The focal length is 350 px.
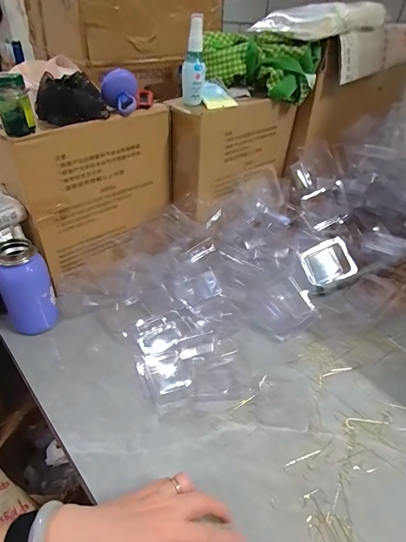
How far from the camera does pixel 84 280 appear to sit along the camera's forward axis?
0.633m

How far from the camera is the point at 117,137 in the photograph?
1.917 ft

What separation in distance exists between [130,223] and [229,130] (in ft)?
0.811

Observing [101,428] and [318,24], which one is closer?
[101,428]

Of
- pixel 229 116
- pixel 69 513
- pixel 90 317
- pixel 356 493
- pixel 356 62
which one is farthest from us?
pixel 356 62

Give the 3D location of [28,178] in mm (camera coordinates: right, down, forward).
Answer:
(-265, -137, 521)

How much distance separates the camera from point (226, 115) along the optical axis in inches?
25.67

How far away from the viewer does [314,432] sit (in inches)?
17.05

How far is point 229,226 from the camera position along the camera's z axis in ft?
2.222

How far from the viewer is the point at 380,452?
41.7cm

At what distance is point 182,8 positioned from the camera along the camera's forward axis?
788mm

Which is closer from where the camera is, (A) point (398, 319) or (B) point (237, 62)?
(A) point (398, 319)

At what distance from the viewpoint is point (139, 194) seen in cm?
66.7

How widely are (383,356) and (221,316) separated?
0.848ft

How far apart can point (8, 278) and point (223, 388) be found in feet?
1.146

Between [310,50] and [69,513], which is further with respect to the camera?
[310,50]

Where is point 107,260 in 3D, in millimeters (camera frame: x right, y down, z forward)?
(-189, -17, 671)

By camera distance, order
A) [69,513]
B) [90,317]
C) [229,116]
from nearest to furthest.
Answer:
[69,513] → [90,317] → [229,116]

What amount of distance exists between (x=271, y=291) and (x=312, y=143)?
37.8 cm

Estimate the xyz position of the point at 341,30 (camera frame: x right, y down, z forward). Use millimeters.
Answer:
(240, -418, 699)

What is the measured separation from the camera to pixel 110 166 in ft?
1.967

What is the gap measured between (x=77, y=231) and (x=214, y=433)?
40.6 centimetres

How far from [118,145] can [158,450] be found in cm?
47.5
